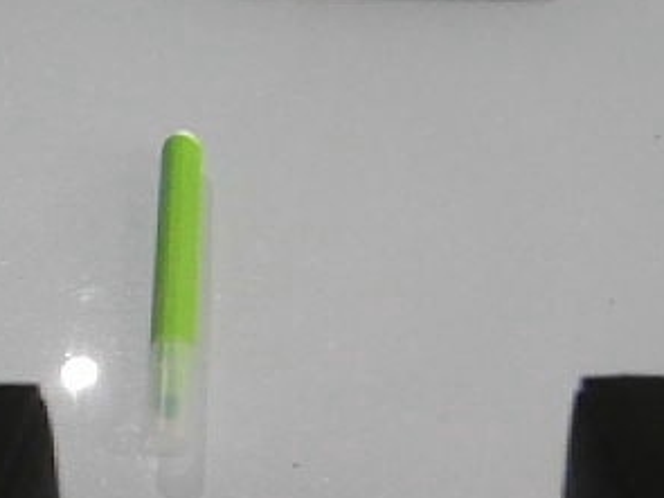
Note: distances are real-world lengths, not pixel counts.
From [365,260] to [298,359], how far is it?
4.9 centimetres

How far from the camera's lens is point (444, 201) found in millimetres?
427

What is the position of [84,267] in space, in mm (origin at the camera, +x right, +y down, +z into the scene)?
(-92, 7, 411)

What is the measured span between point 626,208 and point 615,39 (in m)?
0.10

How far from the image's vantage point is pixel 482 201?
1.401 feet

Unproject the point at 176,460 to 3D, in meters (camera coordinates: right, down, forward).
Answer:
(-0.050, 0.068, 0.364)

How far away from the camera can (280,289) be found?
40.4cm

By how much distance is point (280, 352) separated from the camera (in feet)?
1.27

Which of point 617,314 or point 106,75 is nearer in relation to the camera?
point 617,314

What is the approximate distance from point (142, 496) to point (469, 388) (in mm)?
113

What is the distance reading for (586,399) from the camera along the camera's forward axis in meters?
0.11

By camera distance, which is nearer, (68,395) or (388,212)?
(68,395)

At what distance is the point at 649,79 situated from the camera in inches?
18.29

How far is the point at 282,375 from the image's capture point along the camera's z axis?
38.2 cm

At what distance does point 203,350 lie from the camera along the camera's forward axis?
1.276 feet

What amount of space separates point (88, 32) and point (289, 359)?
19.4cm

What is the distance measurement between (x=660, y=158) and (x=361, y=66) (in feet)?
0.42

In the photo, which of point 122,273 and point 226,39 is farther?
point 226,39

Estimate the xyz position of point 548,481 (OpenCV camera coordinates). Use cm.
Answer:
(6.7, 7.2, 35.9)

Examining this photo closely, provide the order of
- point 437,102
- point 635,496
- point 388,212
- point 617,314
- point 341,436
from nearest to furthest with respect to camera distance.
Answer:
point 635,496 → point 341,436 → point 617,314 → point 388,212 → point 437,102

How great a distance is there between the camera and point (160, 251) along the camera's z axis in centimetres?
40.0

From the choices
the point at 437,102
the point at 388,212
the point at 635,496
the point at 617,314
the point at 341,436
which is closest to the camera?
the point at 635,496
